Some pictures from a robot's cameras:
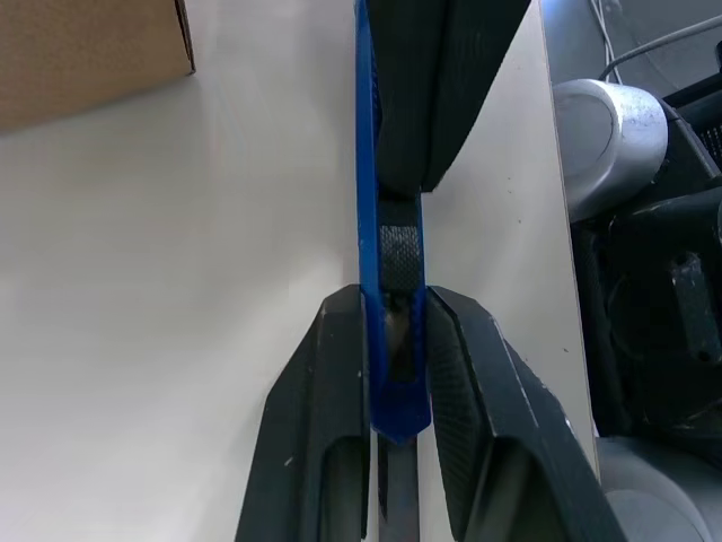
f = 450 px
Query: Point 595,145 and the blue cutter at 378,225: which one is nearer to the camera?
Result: the blue cutter at 378,225
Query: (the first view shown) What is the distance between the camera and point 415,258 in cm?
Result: 10 cm
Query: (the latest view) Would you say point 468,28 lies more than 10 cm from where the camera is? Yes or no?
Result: no
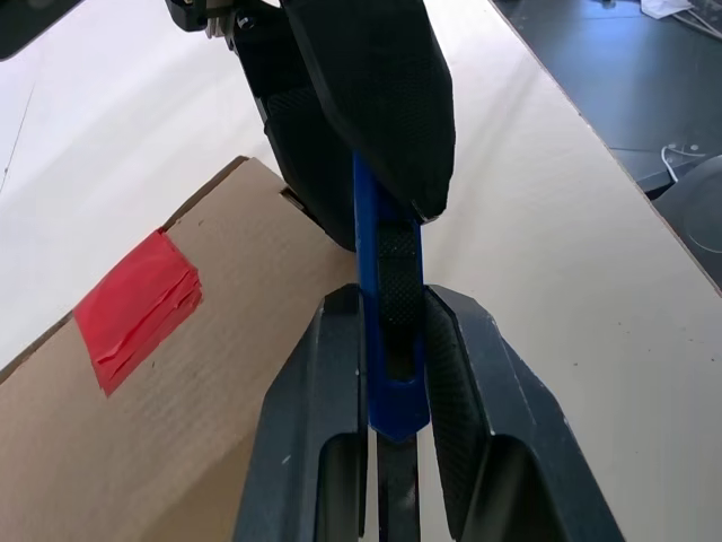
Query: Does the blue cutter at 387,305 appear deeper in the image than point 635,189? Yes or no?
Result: no
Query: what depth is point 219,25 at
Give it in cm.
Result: 17 cm
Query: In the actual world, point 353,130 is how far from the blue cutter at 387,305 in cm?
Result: 4 cm
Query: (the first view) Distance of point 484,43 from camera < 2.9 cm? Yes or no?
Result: no
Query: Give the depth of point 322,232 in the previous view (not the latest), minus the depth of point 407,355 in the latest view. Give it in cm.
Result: 3 cm
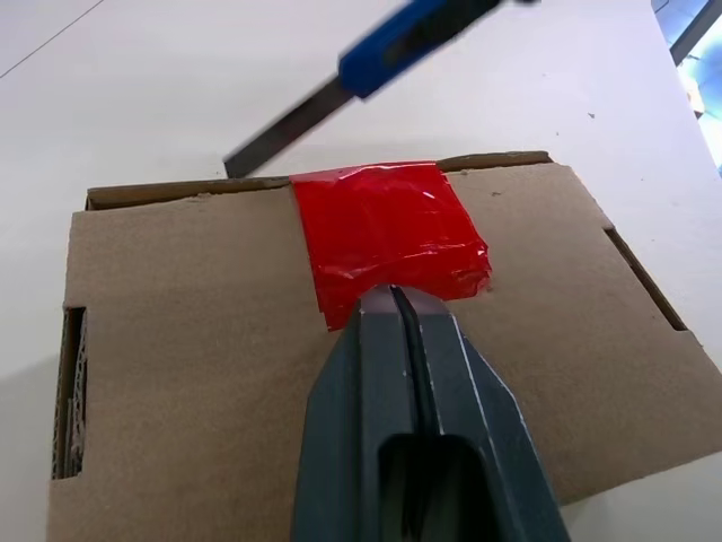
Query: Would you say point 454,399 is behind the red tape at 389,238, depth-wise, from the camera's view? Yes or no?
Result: no
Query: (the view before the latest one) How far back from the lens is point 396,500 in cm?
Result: 9 cm
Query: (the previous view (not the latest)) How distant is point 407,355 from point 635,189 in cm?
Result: 20 cm
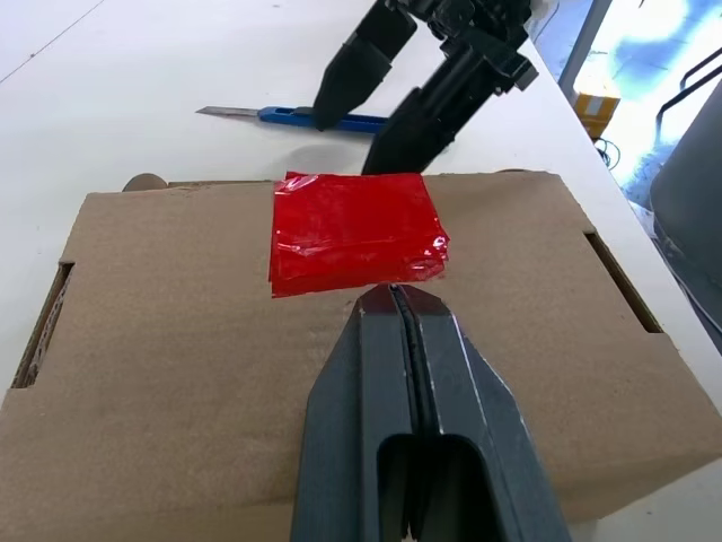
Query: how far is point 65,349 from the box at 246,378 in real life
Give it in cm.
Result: 5 cm
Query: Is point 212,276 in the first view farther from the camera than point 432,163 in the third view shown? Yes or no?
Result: no
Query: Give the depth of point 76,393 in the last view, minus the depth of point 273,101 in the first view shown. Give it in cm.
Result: -3 cm
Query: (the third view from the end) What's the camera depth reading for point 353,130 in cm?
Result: 10 cm
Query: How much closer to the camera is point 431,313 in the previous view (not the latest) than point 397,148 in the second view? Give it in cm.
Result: 2 cm
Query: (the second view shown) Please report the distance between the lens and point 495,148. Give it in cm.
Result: 27 cm
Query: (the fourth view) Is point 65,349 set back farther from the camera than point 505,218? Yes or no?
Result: no
